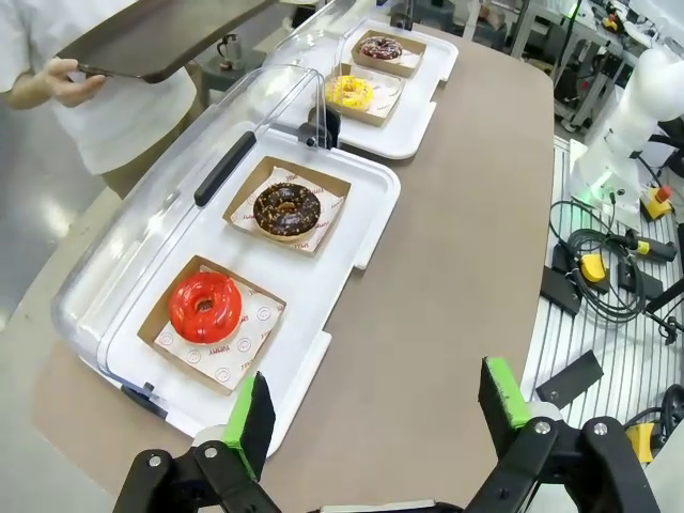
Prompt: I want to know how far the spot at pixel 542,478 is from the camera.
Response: About 85 millimetres

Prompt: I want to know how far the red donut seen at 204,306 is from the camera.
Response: About 454 millimetres

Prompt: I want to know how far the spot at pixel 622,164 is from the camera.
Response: About 719 millimetres

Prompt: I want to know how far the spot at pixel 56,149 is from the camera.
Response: About 1816 millimetres

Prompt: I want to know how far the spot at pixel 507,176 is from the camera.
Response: About 630 millimetres

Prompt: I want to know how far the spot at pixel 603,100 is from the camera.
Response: About 1852 millimetres

